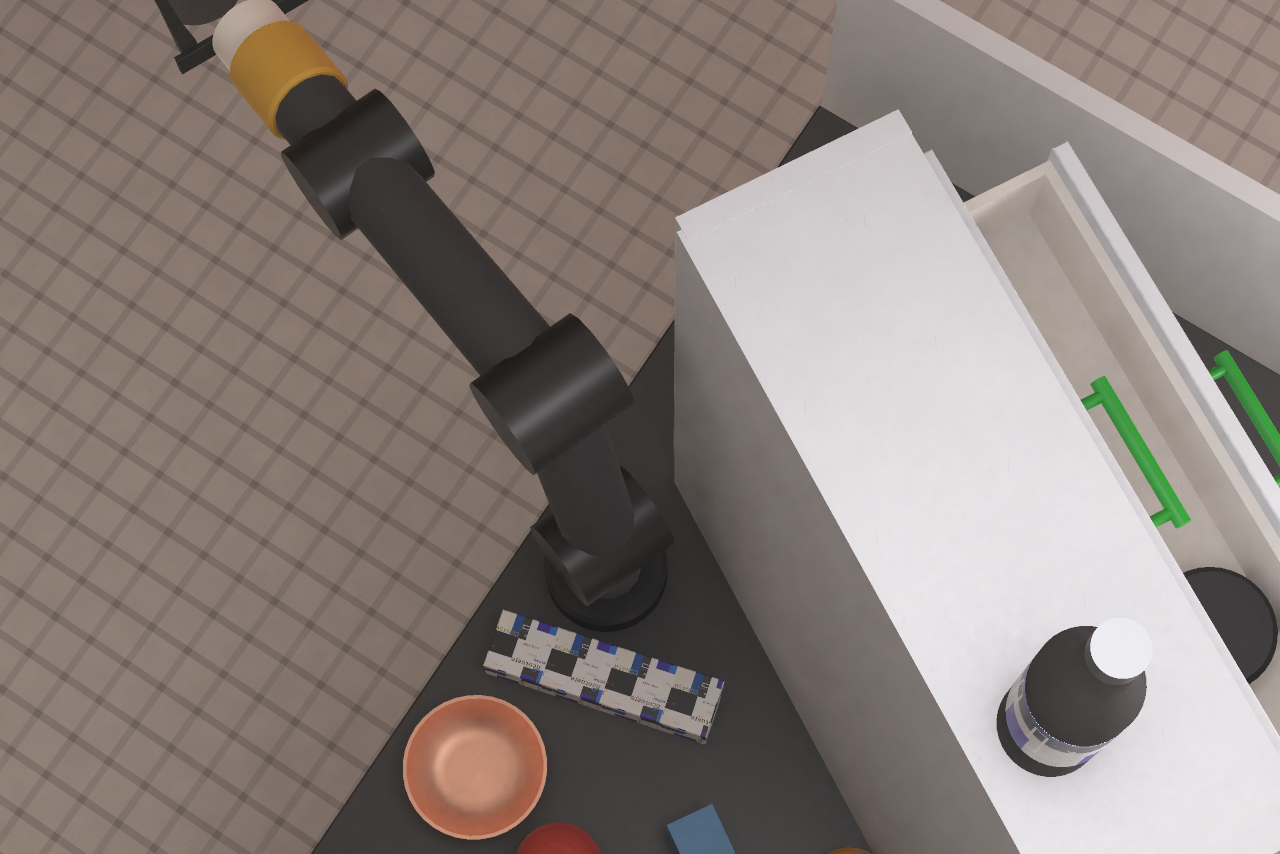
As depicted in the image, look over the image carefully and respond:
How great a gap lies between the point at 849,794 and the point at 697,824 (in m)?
0.124

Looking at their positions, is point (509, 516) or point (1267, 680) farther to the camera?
point (509, 516)

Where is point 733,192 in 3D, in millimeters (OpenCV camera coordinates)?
(58, -144, 1469)

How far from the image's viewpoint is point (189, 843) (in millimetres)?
2657

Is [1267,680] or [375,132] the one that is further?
[375,132]

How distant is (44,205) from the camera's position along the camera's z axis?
2872 millimetres

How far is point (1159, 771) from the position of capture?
1.367 metres

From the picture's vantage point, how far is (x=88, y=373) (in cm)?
281.2

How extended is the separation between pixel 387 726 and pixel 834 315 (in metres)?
1.369

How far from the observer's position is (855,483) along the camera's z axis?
141.7 cm

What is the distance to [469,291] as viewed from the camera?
1.665 m

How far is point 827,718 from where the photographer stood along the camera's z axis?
6.003 feet

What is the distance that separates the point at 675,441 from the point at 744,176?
1.019 meters

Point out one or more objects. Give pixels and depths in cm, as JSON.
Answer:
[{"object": "bottle", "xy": [1075, 696], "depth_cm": 120.8}]

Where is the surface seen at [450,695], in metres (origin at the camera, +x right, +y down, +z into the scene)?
(-0.158, 0.223, 1.985)

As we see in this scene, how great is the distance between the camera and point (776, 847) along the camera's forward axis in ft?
6.386

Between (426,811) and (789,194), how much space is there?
0.704 metres

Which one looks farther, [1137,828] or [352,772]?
[352,772]
